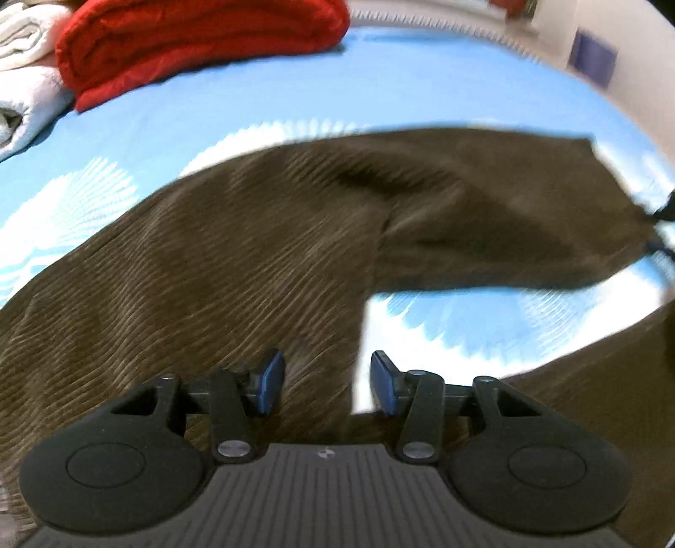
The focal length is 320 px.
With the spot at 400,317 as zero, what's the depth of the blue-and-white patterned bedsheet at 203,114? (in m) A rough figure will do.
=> 0.15 m
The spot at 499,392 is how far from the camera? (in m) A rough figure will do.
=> 0.08 m
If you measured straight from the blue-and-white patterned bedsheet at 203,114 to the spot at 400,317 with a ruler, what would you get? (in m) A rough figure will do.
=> 0.36 m
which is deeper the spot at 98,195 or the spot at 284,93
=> the spot at 284,93
